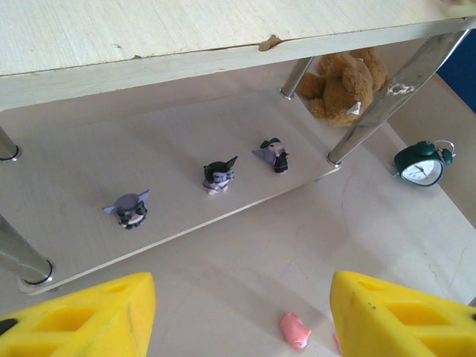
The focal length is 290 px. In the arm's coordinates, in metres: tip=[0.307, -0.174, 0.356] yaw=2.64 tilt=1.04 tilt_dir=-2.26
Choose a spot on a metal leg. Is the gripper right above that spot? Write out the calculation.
Metal leg: pixel (435, 51)
Going straight down, the gripper lands at: (162, 342)
Offset right in the picture ≈ 0.254 m
Offset up in the picture ≈ 0.286 m
Picture right, in the arm's axes = (cos(yaw), sin(yaw)) = (cos(2.64), sin(2.64)) = (-0.877, 0.481)
Picture up, in the arm's axes = (-sin(yaw), cos(yaw)) = (-0.481, -0.877)
Move = offset right × picture right + offset up × picture up = 0.254 × (-0.877, 0.481) + 0.286 × (-0.481, -0.877) = (-0.360, -0.129) m
Goal = tip + move = (0.307, -0.174) + (-0.360, -0.129) = (-0.053, -0.303) m
Length of the move = √((-0.360)² + (-0.129)²) = 0.382 m
Lined up (within 0.02 m)? 0.382 ≥ 0.02, so no
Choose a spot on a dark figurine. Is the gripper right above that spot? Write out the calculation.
Dark figurine: pixel (129, 211)
Going straight down, the gripper lands at: (162, 342)
Offset right in the picture ≈ -0.060 m
Offset up in the picture ≈ 0.120 m
Picture right, in the arm's axes = (cos(yaw), sin(yaw)) = (cos(2.64), sin(2.64)) = (-0.877, 0.481)
Picture up, in the arm's axes = (-sin(yaw), cos(yaw)) = (-0.481, -0.877)
Move = offset right × picture right + offset up × picture up = -0.060 × (-0.877, 0.481) + 0.120 × (-0.481, -0.877) = (-0.005, -0.134) m
Goal = tip + move = (0.307, -0.174) + (-0.005, -0.134) = (0.302, -0.308) m
Length of the move = √((-0.005)² + (-0.134)²) = 0.134 m
Lined up (within 0.02 m)? 0.134 ≥ 0.02, so no
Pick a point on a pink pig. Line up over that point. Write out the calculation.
Pink pig: pixel (296, 334)
Going straight down, the gripper lands at: (162, 342)
Offset right in the picture ≈ 0.176 m
Offset up in the picture ≈ 0.011 m
Picture right, in the arm's axes = (cos(yaw), sin(yaw)) = (cos(2.64), sin(2.64)) = (-0.877, 0.481)
Picture up, in the arm's axes = (-sin(yaw), cos(yaw)) = (-0.481, -0.877)
Move = offset right × picture right + offset up × picture up = 0.176 × (-0.877, 0.481) + 0.011 × (-0.481, -0.877) = (-0.160, 0.075) m
Goal = tip + move = (0.307, -0.174) + (-0.160, 0.075) = (0.147, -0.099) m
Length of the move = √((-0.160)² + 0.075²) = 0.177 m
Lined up already (within 0.02 m)? 0.177 ≥ 0.02, so no
